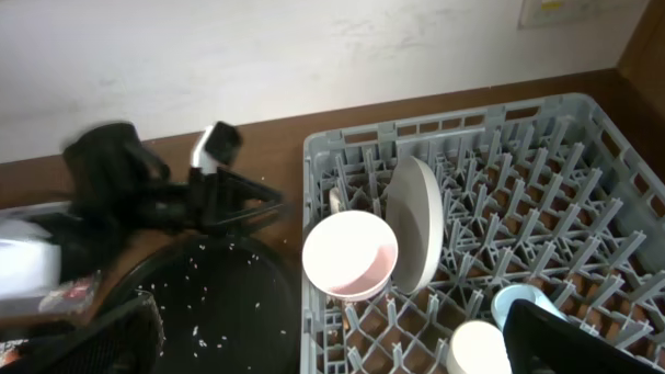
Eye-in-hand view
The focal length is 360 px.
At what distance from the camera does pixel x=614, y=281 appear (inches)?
18.6 in

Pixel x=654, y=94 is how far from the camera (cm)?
69.6 cm

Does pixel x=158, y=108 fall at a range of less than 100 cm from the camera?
yes

